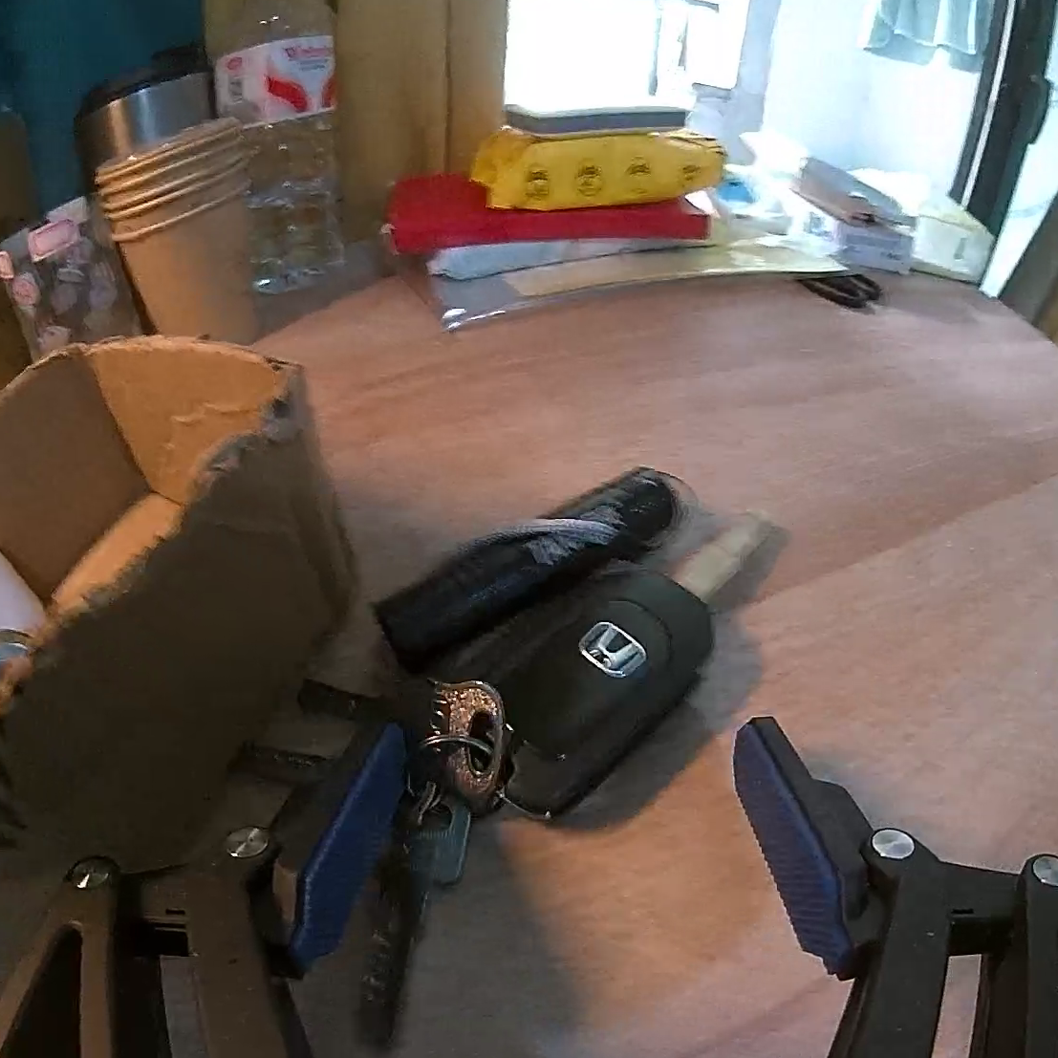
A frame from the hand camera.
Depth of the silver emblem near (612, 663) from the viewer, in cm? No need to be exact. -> Roughly 13 centimetres
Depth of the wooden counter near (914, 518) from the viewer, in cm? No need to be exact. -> Roughly 18 centimetres
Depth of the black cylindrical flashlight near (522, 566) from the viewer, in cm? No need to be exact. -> Roughly 14 centimetres
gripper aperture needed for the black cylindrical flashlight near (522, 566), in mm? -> Roughly 21 millimetres
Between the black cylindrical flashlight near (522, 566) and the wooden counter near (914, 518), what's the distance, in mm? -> Roughly 142 millimetres
